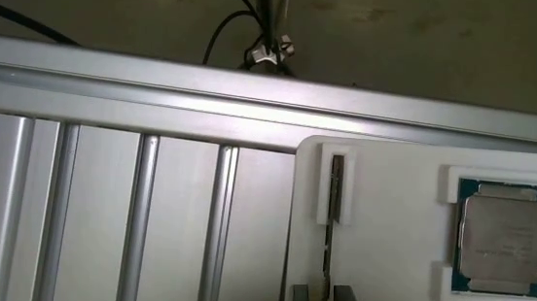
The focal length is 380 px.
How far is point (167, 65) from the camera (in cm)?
19.3
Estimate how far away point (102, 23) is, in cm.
103.9
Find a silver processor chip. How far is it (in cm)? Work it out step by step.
Position in the image: (505, 227)
Edges: (501, 292), (508, 186)
Size in pixels = sqrt((508 - 501)^2 + (292 - 186)^2) = 106 px
Real size ≈ 4.9 cm
Distance = focal length * real size / size in pixels = 380 * 4.9 / 106 = 17.6 cm
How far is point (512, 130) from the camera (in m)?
0.200
